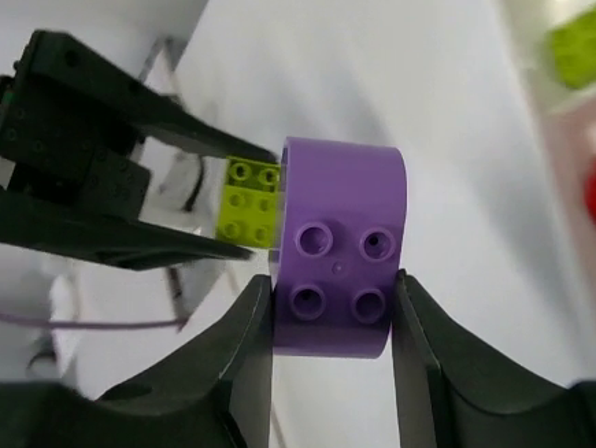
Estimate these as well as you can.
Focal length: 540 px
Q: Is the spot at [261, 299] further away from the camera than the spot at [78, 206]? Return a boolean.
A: False
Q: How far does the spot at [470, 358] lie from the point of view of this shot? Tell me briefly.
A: 85 mm.
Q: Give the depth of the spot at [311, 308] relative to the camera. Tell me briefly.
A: About 139 mm from the camera.
